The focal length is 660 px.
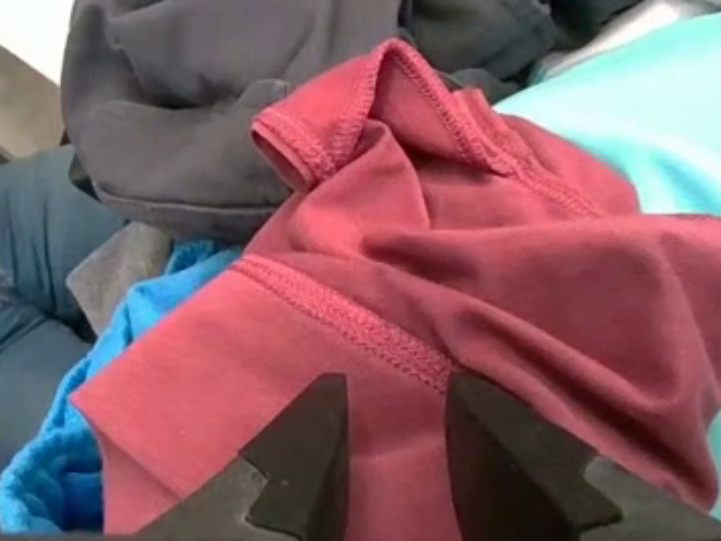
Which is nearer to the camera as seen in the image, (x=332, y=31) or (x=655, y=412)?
(x=655, y=412)

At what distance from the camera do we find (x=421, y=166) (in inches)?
5.78

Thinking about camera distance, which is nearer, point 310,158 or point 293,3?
point 310,158

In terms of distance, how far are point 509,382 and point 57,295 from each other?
0.815 m

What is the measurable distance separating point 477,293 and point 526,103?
3.67 inches

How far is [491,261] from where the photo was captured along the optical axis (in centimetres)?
11.8

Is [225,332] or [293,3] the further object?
[293,3]

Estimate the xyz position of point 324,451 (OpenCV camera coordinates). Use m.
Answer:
(-0.004, 0.021, 0.075)

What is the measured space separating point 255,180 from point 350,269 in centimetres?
11.1

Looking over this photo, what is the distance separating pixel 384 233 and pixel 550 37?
0.581ft

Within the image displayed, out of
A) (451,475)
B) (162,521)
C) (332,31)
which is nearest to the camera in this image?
(162,521)

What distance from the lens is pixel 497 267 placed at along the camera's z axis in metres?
0.118

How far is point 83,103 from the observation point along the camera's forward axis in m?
0.287

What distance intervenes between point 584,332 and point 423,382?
29 mm

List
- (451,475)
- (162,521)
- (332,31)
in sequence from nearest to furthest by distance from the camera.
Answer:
(162,521)
(451,475)
(332,31)

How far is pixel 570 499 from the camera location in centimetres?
6.5

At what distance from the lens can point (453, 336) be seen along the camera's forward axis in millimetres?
113

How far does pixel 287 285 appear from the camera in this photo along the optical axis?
120mm

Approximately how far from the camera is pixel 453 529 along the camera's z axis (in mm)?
107

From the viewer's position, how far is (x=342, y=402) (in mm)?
93

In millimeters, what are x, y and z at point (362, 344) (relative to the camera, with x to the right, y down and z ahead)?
(0, 13, 115)

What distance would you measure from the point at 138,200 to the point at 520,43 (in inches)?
6.38

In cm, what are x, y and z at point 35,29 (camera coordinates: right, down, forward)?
(-20.0, -14.8, 39.3)
